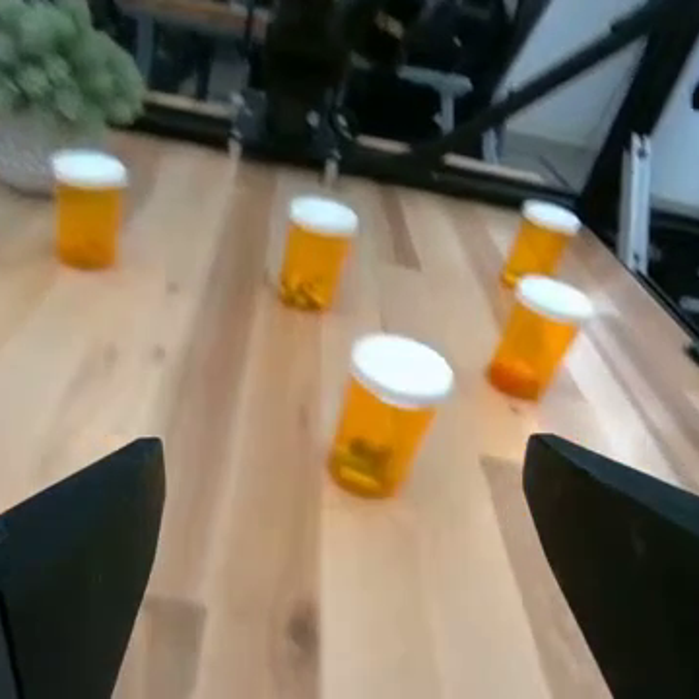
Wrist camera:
Does moving the white textured pot near (x=24, y=138) to the image centre require decreasing its x-coordinate?
no

From the point of view of a person staring straight into this camera, is the white textured pot near (x=24, y=138) toward their right or left?
right

